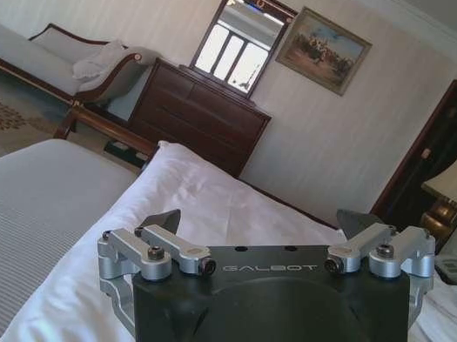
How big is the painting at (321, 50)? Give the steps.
Physical size ≈ 79.8 cm
Opposite edges: (289, 32), (356, 70)
Size in pixels = √((356 − 289)² + (70 − 32)²) = 77 px
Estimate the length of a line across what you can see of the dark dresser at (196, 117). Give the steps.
Physical size ≈ 112.2 cm
Opposite edges: (143, 91), (254, 146)
Size in pixels = √((254 − 143)² + (146 − 91)²) = 124 px
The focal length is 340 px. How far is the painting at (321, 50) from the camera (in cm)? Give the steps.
Distance = focal length × physical size / size in pixels = 340 × 79.8 / 77 = 352.4 cm
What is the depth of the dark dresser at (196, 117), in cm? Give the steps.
Distance = focal length × physical size / size in pixels = 340 × 112.2 / 124 = 307.6 cm
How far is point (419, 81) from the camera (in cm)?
355.4
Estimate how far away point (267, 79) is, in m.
3.529
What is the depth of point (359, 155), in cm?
368.9
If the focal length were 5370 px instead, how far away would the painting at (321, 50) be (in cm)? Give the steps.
Distance = focal length × physical size / size in pixels = 5370 × 79.8 / 77 = 5565.3 cm
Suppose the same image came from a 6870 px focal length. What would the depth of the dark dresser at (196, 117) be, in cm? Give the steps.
Distance = focal length × physical size / size in pixels = 6870 × 112.2 / 124 = 6216.2 cm
